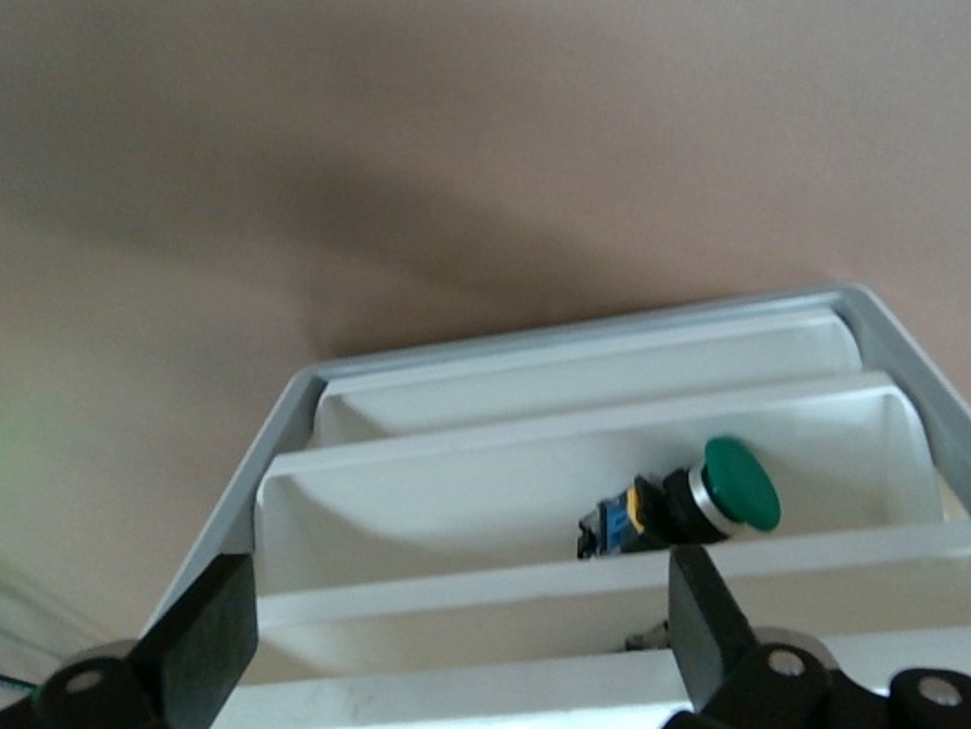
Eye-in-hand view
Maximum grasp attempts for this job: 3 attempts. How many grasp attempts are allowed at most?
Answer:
3 attempts
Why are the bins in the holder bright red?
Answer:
They aren't red; they're white.
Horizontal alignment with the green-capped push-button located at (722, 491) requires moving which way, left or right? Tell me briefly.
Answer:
Hmm, right.
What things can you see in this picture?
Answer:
White bins in a grey frame, a green-capped push-button, a partly hidden small object in another bin, black gripper fingers and a plain brownish surface.
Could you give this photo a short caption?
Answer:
A gripper reaches toward white bins, one of them holding a green-capped push-button.
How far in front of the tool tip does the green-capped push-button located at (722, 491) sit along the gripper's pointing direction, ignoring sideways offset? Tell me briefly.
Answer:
3.6 inches along the approach axis.
